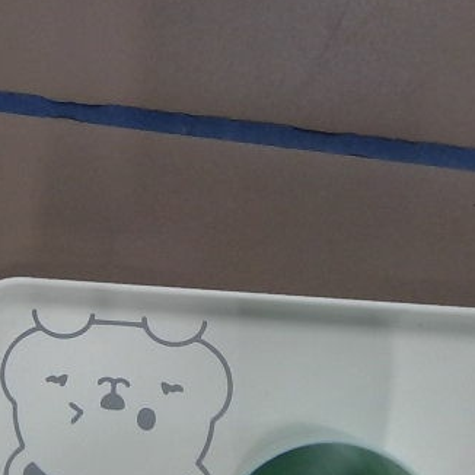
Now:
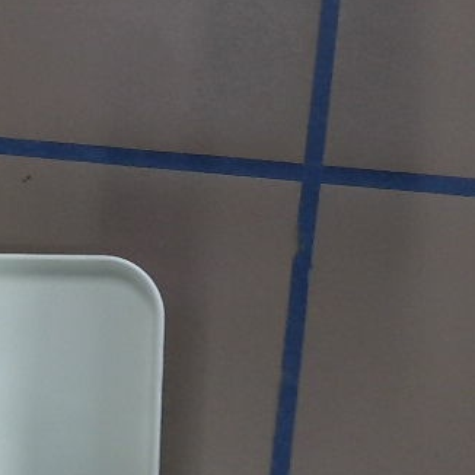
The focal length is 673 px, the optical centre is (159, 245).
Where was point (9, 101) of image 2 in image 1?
[455, 95]
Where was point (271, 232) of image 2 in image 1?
out of view
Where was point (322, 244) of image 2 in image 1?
out of view
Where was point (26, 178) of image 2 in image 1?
out of view
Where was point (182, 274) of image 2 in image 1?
out of view
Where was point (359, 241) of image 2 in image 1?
out of view
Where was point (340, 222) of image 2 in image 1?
out of view
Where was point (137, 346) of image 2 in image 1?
out of view
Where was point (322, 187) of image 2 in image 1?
out of view
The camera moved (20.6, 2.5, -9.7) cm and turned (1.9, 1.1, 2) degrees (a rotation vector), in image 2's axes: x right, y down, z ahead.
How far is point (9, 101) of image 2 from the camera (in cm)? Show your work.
Match in image 1: (455, 95)
Lens distortion: small
Without the rotation = (455, 95) rotated by (-1.9, -1.1, -2) degrees = (433, 110)
Disparity in x = 433 - 9 = 424 px
Pixels from centre = 433 - 159 = 274 px
Depth = (focal length * move right - pixels from centre * move ahead) / disparity = (673 * 20.6 - 274 * (-9.7)) / 424 = (13863.8 - (-2657.8)) / 424 = 16521.6 / 424 = 39.0 cm
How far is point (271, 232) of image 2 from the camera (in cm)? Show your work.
Match in image 1: out of view, so can't triangulate
Depth ≈ 36.9 cm
